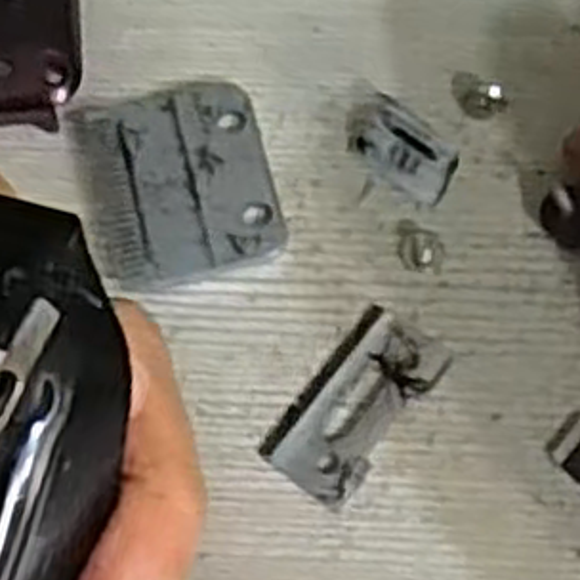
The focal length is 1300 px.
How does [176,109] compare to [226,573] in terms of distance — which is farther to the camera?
[176,109]

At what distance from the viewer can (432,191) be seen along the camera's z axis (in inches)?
11.06

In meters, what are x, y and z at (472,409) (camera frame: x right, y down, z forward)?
(0.037, 0.024, 0.267)

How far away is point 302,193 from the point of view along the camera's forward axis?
0.946ft

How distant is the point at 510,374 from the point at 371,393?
0.029 m

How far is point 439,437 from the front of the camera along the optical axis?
0.871 ft

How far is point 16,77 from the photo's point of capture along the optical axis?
0.959ft

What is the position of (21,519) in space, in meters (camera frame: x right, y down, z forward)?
(-0.036, 0.031, 0.181)

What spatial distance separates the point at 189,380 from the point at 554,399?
0.075 m

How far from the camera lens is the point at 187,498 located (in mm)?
197

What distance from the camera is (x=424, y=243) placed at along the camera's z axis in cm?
28.2

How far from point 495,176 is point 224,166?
0.198 ft

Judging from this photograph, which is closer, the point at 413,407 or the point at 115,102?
the point at 413,407

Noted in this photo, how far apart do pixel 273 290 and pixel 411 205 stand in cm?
3.6

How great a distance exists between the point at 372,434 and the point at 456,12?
10.4cm

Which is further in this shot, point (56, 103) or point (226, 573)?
point (56, 103)

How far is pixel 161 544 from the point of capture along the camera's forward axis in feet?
0.634

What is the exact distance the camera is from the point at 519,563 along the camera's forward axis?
255 millimetres

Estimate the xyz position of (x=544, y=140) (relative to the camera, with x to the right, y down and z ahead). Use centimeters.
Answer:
(5.7, -3.3, 28.8)

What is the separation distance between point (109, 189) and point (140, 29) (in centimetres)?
4.4

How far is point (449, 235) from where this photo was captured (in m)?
0.282
